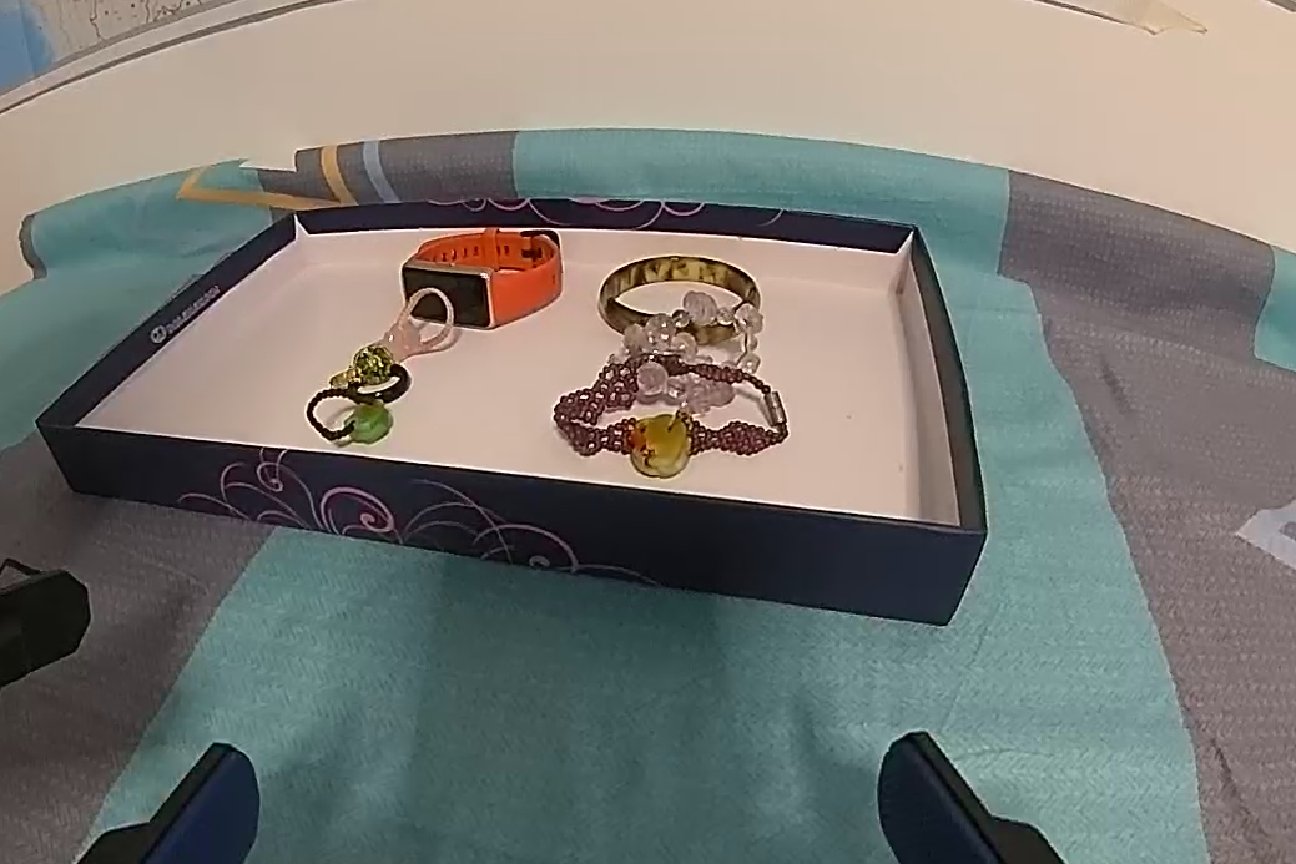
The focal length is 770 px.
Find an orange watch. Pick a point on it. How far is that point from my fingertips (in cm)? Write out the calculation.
Where the fingertips would meet: pixel (570, 747), depth ≈ 12.9 cm
Orange watch: pixel (507, 279), depth ≈ 27.6 cm
Forward = object depth − fingertip depth = 27.6 − 12.9 = 14.7 cm
Right of the fingertips ≈ -2.3 cm
Down from the fingertips ≈ -13.3 cm
Straight-line distance = √(forward² + right² + down²) = √(14.7² + (-2.3)² + (-13.3)²) = 20.0 cm
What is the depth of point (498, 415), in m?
0.246
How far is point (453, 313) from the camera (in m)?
0.287
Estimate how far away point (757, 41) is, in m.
0.309
